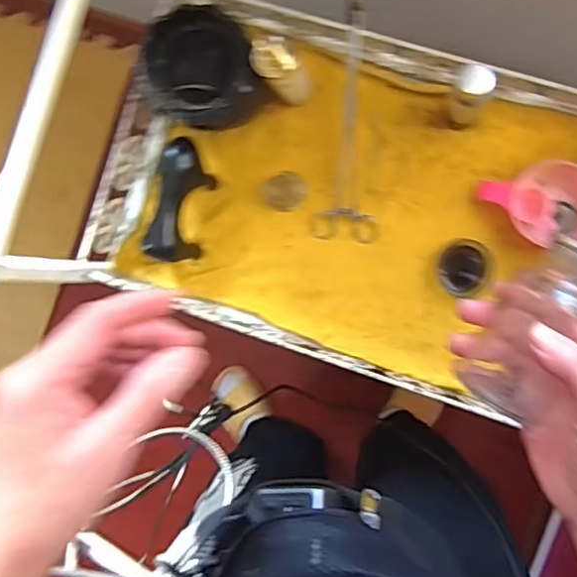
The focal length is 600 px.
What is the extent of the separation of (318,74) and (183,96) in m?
0.146

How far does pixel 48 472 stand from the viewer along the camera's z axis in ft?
0.893

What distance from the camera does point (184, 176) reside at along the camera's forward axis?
62.4 centimetres

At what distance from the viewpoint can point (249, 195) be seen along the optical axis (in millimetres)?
669

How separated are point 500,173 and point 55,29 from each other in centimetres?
43.8

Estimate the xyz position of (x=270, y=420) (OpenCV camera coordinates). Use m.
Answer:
(-0.030, 0.261, 1.272)

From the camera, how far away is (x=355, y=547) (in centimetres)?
41.0

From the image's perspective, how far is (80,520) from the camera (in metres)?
0.292

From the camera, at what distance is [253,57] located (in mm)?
530

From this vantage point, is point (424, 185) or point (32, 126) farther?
point (424, 185)

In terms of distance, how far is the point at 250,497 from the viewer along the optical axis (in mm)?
440

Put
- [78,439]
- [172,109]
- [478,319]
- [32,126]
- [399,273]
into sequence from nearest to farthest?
[78,439]
[478,319]
[32,126]
[172,109]
[399,273]

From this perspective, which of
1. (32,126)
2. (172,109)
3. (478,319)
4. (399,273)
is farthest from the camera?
(399,273)

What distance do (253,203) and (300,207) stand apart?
5.6 cm

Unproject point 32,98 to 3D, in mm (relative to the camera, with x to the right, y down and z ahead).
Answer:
(-207, -158, 504)

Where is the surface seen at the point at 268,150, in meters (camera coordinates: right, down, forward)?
(-0.020, -0.155, 0.658)

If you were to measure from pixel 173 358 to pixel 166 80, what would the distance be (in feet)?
1.256

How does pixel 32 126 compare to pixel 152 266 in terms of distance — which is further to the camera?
pixel 152 266

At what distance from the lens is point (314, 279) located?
654 mm

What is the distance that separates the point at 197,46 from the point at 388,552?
470 mm

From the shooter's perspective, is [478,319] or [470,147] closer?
[478,319]

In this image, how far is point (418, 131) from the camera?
2.066 feet

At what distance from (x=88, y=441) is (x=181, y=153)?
0.397 m
